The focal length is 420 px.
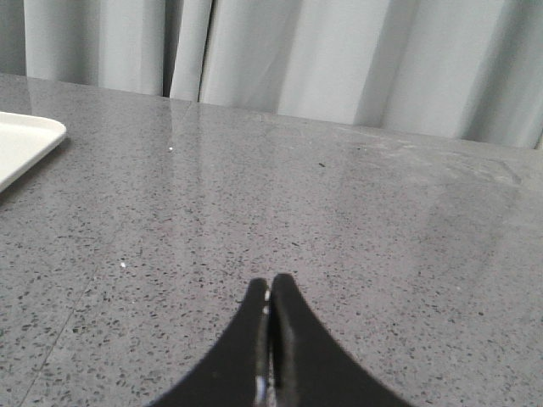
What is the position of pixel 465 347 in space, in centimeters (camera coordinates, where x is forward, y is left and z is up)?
(23.4, -10.9, -8.5)

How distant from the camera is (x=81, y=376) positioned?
18.0 cm

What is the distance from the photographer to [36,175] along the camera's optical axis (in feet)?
1.092

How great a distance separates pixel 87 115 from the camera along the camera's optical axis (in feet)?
1.568

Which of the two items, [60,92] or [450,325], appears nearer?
[450,325]

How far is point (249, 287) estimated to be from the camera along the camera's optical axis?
104mm

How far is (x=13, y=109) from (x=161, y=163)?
0.648 ft

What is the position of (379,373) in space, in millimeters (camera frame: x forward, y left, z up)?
(208, -55, -89)

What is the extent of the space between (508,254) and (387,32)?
0.376 meters

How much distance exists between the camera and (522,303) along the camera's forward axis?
0.920 ft

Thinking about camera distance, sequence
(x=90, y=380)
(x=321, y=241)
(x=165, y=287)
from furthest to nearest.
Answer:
1. (x=321, y=241)
2. (x=165, y=287)
3. (x=90, y=380)

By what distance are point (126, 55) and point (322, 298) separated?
1.573 feet

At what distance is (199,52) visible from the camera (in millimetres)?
584

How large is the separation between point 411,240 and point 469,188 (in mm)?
173

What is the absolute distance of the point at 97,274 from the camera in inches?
9.45

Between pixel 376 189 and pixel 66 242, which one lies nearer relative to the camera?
pixel 66 242

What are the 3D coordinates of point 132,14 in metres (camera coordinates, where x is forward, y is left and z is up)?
(0.557, 0.180, 0.237)

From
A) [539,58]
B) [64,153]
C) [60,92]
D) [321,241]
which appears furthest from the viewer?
[539,58]

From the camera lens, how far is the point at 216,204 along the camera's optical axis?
33.7 cm

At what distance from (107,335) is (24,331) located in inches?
1.47

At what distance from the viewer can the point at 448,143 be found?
0.620m

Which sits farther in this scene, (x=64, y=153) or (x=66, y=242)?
(x=64, y=153)

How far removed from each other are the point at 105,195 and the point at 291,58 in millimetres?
402
